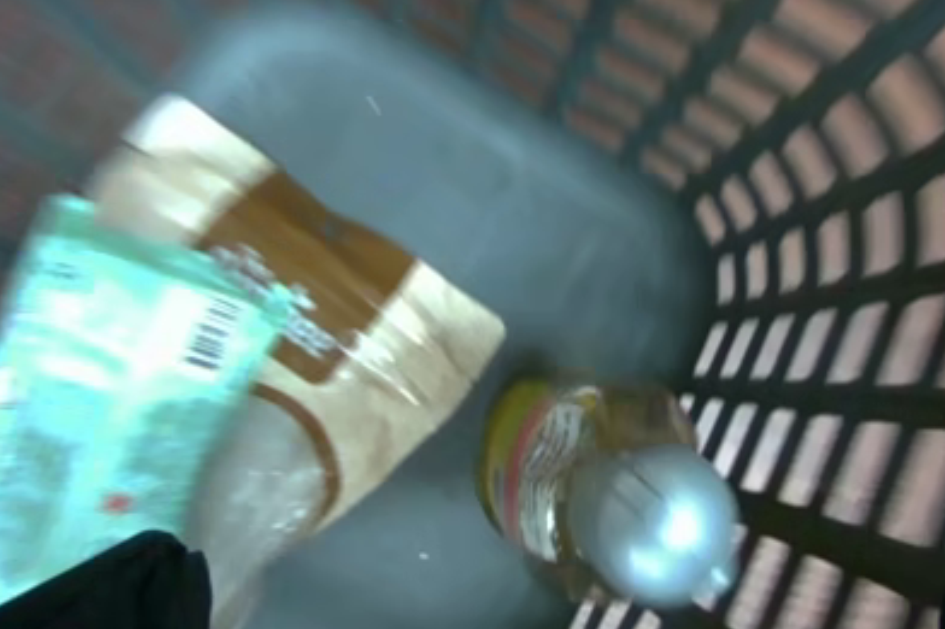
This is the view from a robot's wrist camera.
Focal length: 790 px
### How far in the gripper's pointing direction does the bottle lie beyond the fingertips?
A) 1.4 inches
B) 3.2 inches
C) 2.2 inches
C) 2.2 inches

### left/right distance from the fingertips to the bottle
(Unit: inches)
right: 0.4 inches

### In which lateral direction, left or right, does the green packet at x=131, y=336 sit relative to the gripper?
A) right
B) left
B) left

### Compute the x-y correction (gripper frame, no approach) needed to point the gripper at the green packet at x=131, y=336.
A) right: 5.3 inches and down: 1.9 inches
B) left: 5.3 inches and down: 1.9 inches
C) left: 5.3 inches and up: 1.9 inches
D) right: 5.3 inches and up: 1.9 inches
B) left: 5.3 inches and down: 1.9 inches

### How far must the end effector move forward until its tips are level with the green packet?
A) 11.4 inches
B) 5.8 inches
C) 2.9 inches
B) 5.8 inches

